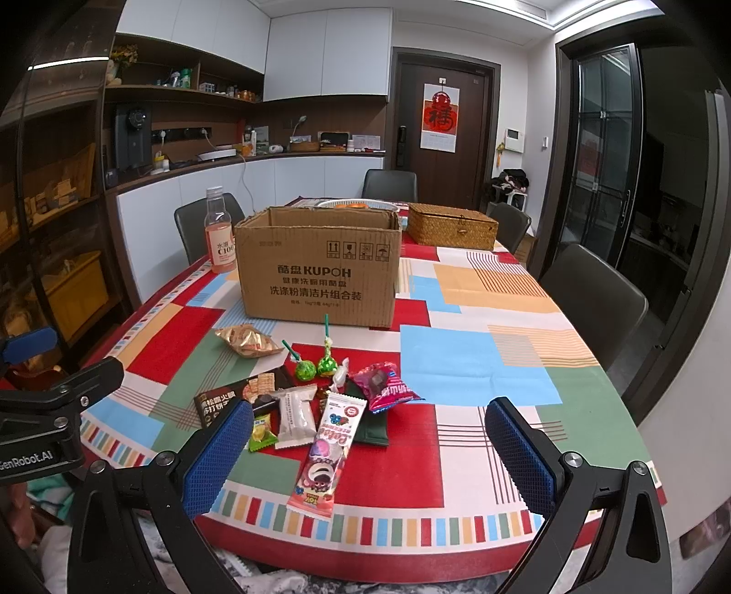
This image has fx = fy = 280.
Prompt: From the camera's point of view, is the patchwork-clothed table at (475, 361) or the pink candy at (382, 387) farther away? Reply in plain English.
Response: the patchwork-clothed table

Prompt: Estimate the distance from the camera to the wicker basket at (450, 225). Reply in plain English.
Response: Roughly 0.737 metres.

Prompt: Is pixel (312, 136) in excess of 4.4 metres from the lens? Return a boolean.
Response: false

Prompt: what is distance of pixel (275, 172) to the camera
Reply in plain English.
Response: It's 2.022 metres away.

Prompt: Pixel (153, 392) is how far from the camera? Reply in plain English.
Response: Its depth is about 0.275 metres.

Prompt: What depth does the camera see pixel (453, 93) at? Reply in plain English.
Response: It's about 1.910 metres away.

